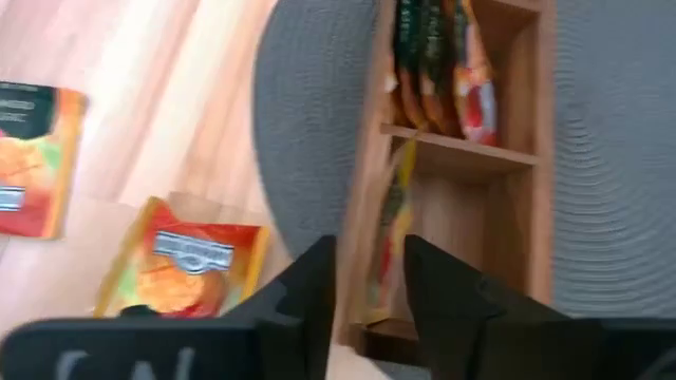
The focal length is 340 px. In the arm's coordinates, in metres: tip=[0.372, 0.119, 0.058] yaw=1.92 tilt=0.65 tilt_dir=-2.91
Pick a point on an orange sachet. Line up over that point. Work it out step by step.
Orange sachet: pixel (390, 226)
Going straight down, the gripper lands at: (367, 256)
Offset right in the image ~ 0.008 m
Offset up in the image ~ 0.011 m
Image right, in the arm's axes = (cos(yaw), sin(yaw)) = (cos(1.92), sin(1.92)) = (-0.342, 0.940)
Image up, in the arm's axes = (-sin(yaw), cos(yaw)) = (-0.940, -0.342)
Move = offset right * image right + offset up * image up = 0.008 * (-0.342, 0.940) + 0.011 * (-0.940, -0.342) = (-0.013, 0.004) m
New position = tip + move = (0.372, 0.119) + (-0.013, 0.004) = (0.359, 0.123) m
Length of the move = sqrt((-0.013)**2 + 0.004**2) = 0.014 m
Lined up to begin with (within 0.02 m)? 0.014 < 0.02, so yes
